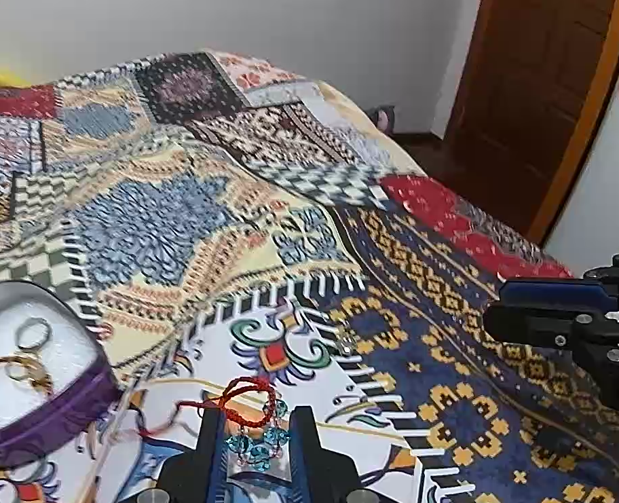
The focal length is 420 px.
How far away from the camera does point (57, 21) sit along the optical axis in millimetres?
960

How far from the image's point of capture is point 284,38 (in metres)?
1.450

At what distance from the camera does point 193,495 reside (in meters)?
0.073

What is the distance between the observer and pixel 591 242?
1.034 metres

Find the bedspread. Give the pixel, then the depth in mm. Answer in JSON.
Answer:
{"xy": [191, 233], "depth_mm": 276}

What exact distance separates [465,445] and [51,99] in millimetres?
725

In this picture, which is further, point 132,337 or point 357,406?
point 132,337

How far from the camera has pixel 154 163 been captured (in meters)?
0.358

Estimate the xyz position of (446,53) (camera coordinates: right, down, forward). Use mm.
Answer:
(730, -1049, 1926)

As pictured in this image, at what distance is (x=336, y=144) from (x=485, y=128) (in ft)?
5.325

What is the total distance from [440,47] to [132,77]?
67.79 inches

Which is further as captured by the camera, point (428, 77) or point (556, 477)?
point (428, 77)

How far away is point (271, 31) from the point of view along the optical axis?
4.615 feet

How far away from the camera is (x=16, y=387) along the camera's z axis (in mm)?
155

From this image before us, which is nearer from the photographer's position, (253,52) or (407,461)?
(407,461)

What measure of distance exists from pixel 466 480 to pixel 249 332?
117 millimetres

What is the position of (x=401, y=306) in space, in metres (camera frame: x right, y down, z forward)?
(0.053, 0.030, 0.235)

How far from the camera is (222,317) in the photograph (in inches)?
7.76
